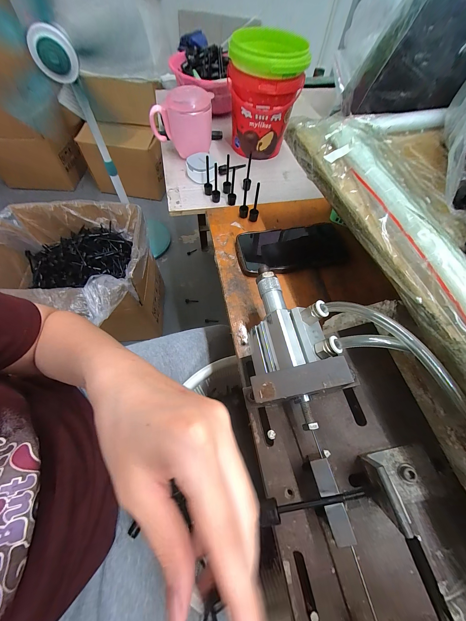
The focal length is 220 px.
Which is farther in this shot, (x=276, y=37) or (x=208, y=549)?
(x=276, y=37)

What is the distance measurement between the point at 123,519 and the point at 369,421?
35.7 cm

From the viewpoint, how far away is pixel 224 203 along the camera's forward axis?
402 mm

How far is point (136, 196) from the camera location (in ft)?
4.758

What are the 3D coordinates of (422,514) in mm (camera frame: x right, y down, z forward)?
(141, 152, 167)

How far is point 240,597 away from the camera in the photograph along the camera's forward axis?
0.299 feet

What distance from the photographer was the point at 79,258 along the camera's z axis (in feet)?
2.470

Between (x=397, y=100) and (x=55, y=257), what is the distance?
0.944 m

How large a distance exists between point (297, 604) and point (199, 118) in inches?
23.76

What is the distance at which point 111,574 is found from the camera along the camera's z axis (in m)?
0.271

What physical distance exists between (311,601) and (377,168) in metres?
0.358

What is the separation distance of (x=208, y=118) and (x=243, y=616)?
56.4 cm

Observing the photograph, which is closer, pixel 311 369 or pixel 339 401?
pixel 311 369

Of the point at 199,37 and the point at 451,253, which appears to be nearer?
the point at 451,253

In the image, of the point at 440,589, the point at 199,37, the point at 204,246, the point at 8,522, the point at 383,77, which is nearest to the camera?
the point at 440,589

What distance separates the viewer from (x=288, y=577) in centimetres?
17.1

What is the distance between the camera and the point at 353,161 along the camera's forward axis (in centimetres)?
22.3

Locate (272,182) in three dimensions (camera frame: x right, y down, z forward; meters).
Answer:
(0.079, -0.252, 0.442)

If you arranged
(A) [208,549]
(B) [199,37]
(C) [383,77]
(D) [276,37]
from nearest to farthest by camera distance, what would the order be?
(A) [208,549], (C) [383,77], (D) [276,37], (B) [199,37]

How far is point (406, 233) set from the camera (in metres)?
0.174

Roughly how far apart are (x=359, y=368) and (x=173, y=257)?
117.7 centimetres

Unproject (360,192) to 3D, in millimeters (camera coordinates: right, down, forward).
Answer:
(118, -110, 208)

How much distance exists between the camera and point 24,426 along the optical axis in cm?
18.7
